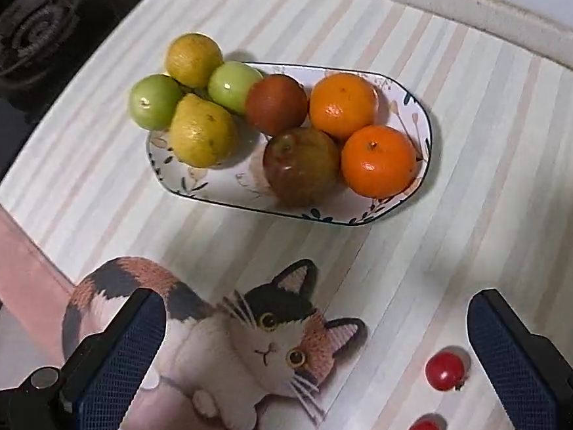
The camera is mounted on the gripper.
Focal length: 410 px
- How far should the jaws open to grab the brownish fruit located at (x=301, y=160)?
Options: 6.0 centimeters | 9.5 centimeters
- 6.0 centimeters
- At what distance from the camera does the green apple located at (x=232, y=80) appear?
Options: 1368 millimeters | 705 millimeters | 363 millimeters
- 363 millimeters
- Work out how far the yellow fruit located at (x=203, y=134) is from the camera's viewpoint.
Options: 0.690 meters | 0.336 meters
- 0.336 meters
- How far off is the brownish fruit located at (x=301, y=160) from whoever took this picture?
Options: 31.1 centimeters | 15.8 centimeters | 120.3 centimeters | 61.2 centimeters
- 31.1 centimeters
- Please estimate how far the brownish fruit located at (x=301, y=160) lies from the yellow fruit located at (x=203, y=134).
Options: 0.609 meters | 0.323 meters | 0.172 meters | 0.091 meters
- 0.091 meters
